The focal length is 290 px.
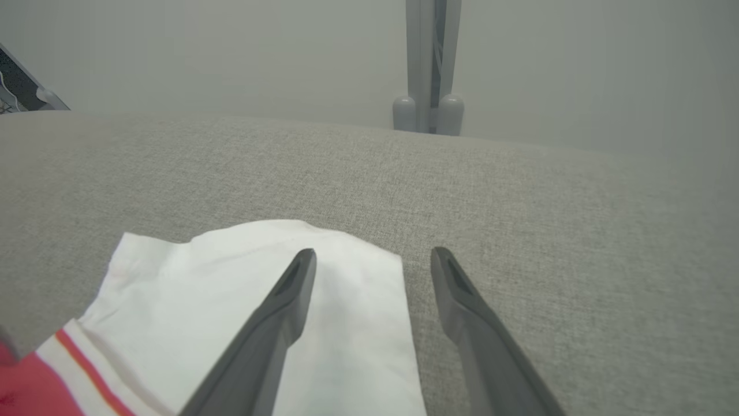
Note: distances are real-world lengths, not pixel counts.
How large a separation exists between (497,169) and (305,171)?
0.378 feet

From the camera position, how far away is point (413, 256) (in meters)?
0.127

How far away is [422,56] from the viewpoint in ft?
1.288

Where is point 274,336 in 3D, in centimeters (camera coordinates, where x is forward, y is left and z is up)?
(7.1, 2.4, -2.7)

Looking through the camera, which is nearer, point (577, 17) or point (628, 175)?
point (628, 175)

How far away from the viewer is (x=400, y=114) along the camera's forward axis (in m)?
0.473

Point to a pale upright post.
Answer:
(428, 63)

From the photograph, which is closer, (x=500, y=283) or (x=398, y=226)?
(x=500, y=283)

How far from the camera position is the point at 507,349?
6.7 centimetres

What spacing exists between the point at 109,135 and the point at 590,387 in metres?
0.390

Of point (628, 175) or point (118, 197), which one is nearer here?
point (628, 175)

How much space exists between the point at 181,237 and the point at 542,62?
44.2 cm

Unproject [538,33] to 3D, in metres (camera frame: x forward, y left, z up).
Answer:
(0.335, -0.206, 0.239)

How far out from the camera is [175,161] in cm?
20.9

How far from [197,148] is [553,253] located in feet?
0.801

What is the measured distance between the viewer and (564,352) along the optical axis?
9.6 cm

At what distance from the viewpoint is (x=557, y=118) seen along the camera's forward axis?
1.330 ft

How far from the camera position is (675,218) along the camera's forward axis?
12.6 cm
